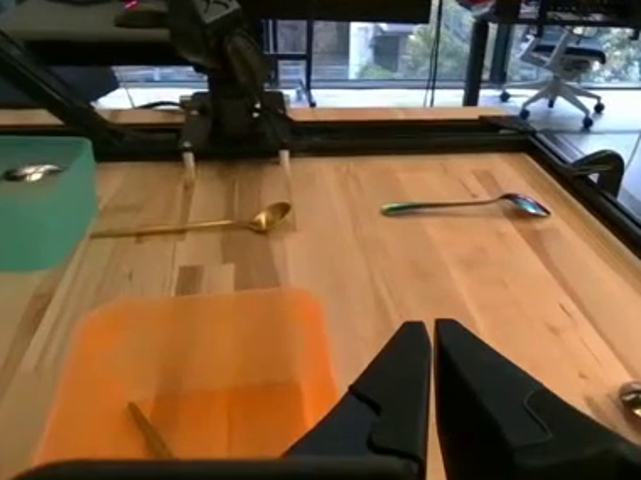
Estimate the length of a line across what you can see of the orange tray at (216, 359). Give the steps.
Physical size ≈ 14.9 cm
Opposite edges: (61, 378), (329, 372)
Size in pixels = √((329 - 61)² + (378 - 372)²) = 268 px
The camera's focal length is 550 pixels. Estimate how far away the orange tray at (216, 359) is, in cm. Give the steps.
Distance = focal length · physical size / size in pixels = 550 · 14.9 / 268 = 30.6 cm
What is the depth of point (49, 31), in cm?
85.4
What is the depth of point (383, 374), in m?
0.08
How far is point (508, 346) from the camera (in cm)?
39.3
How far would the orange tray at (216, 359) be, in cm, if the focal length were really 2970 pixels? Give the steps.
Distance = focal length · physical size / size in pixels = 2970 · 14.9 / 268 = 165.1 cm
